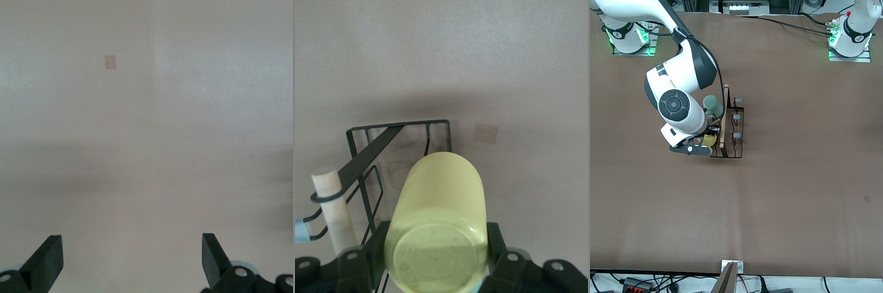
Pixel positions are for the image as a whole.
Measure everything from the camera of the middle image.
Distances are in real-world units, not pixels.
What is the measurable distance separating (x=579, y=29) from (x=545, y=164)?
0.541 ft

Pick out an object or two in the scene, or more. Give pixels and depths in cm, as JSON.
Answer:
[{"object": "yellow cup", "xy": [437, 227], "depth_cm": 11.9}]

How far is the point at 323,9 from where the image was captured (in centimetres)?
27.1

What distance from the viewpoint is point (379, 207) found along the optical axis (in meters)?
0.352

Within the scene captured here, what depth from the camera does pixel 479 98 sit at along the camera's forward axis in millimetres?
288

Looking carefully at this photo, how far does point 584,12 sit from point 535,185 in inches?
8.48

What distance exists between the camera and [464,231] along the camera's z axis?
0.119m

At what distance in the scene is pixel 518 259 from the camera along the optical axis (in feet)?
0.357

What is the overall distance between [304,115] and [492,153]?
24.8 cm

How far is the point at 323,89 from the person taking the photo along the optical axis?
300 mm

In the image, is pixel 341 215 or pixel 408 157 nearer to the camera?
pixel 341 215

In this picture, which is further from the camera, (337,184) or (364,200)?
(364,200)

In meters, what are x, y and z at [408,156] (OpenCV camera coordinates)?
(-0.043, 0.013, 0.319)

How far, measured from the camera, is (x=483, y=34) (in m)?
0.264

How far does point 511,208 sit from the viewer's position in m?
0.334

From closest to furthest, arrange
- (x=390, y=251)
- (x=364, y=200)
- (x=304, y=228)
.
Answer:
(x=390, y=251) < (x=304, y=228) < (x=364, y=200)

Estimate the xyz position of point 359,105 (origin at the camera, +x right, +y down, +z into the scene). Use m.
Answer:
(-0.103, -0.051, 0.303)

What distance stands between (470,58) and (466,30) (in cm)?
3.0
